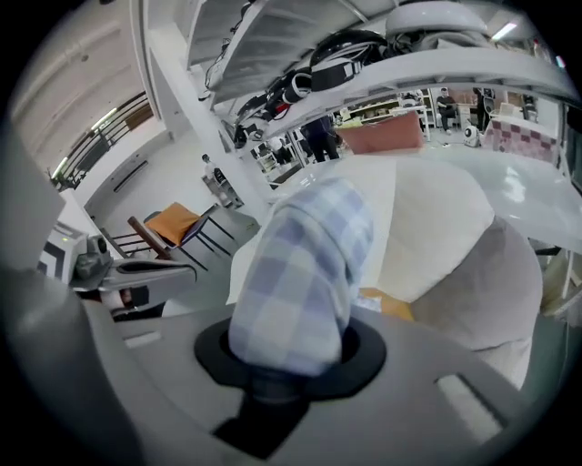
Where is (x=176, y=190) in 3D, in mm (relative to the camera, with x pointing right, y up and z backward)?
(-3268, 1117, -3099)

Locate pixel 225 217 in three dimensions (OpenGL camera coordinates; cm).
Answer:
(-133.1, 24.4, -250.8)

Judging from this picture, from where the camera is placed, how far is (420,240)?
22.8 centimetres

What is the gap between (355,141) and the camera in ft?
2.820

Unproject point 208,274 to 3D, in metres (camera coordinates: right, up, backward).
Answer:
(-0.883, -0.457, -1.266)

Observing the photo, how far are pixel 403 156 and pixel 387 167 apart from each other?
0.564 metres

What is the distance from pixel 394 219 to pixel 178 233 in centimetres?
144.8

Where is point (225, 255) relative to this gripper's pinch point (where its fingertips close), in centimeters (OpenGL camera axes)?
(-71.5, -21.1, -126.6)

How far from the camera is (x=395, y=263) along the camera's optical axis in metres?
0.287

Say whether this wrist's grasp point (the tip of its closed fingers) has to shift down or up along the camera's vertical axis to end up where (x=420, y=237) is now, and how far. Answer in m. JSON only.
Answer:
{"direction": "up", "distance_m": 0.039}

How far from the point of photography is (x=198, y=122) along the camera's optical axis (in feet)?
2.468

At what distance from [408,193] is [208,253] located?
198.0 centimetres

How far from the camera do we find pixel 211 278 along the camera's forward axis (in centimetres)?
118.6

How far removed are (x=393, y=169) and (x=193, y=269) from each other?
0.410m

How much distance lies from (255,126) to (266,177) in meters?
0.647

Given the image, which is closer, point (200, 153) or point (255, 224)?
point (255, 224)

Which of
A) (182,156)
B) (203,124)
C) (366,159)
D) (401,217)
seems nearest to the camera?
(401,217)

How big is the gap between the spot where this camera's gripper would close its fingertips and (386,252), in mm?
305

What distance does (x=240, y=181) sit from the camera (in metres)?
1.071

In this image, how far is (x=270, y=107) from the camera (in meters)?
0.468

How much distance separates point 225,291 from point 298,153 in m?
1.393

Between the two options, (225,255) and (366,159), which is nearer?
(366,159)

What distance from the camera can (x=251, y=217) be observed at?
6.006 ft

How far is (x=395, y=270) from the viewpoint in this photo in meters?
0.292

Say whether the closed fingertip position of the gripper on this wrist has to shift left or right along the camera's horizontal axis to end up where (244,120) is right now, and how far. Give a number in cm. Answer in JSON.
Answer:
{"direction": "left", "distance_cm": 27.4}

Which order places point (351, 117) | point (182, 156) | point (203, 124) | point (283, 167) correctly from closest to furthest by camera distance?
point (203, 124)
point (283, 167)
point (182, 156)
point (351, 117)
